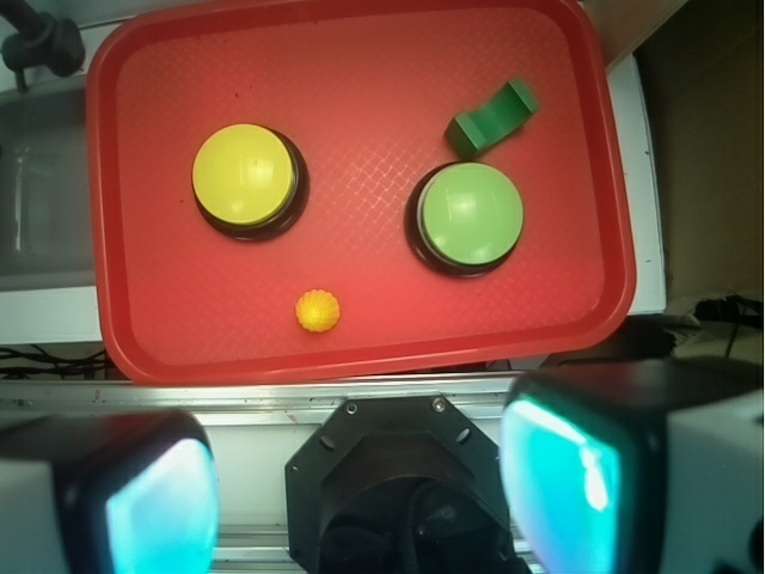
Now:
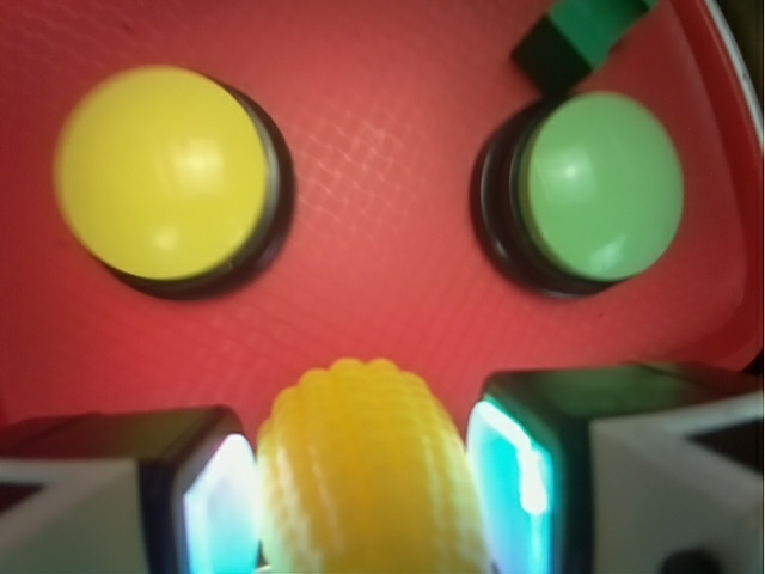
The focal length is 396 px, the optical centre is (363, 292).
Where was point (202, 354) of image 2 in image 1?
[242, 272]
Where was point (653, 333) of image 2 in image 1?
[516, 313]
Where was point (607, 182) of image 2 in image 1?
[471, 210]
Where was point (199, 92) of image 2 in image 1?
[266, 138]
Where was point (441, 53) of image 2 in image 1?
[402, 130]
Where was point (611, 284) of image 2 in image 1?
[474, 269]
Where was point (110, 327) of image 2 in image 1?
[198, 248]
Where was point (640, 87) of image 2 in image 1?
[530, 160]
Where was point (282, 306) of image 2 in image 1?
[290, 254]
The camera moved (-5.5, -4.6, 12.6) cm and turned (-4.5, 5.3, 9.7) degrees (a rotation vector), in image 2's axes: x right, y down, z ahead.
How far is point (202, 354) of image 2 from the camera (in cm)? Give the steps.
In image 1: (242, 272)
Lens distortion: small
With the camera's turn undone = (242, 272) rotated by (4.5, -5.3, -9.7) degrees = (196, 264)
Shift in y = 264 − 354 = -90 px
Pixels from centre = 264 − 292 = -28 px
Depth = (focal length × move down − pixels from centre × move ahead) / shift = (396 × (-4.6) − (-28) × 12.6) / (-90) = (-1821.6 − (-352.8)) / (-90) = -1468.8 / (-90) = 16.3 cm
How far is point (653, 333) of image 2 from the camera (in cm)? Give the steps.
In image 1: (516, 313)
Lens distortion: too large to triangulate
Depth ≈ 18.9 cm
